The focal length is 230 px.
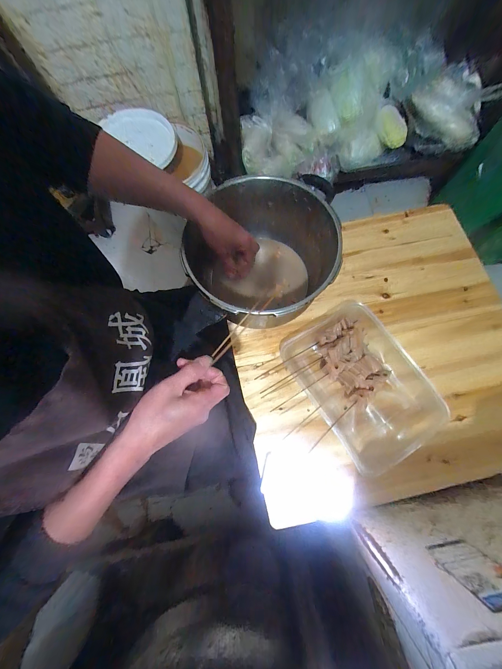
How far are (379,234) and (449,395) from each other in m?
0.440

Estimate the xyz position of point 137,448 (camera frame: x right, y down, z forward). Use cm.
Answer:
(-13.3, 13.3, 27.0)

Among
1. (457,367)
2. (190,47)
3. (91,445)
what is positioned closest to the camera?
(91,445)

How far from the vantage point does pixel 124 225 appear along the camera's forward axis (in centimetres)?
126.3

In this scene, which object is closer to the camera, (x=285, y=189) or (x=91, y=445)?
(x=91, y=445)

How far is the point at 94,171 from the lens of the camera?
14.64 inches

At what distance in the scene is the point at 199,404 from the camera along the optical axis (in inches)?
11.53

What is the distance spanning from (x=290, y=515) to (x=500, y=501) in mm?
384

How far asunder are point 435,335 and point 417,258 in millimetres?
207

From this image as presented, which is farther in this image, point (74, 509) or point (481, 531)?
point (481, 531)

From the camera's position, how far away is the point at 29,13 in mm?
683

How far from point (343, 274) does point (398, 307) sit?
0.518 ft

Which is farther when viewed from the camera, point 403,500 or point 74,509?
point 403,500

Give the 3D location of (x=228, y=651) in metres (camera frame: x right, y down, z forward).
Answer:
(-0.038, 0.541, 0.393)

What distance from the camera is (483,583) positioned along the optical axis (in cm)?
27.7

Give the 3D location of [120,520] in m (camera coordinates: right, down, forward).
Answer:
(-0.517, 0.736, 0.911)

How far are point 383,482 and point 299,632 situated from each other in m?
0.320

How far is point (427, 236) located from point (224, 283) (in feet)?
1.847

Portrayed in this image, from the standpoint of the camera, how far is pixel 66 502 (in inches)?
9.70

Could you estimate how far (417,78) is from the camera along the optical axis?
0.863 m

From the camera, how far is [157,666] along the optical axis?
1.294ft

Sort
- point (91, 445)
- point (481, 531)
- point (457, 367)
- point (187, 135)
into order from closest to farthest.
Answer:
point (91, 445) → point (481, 531) → point (457, 367) → point (187, 135)

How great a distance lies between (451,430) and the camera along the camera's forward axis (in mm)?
506
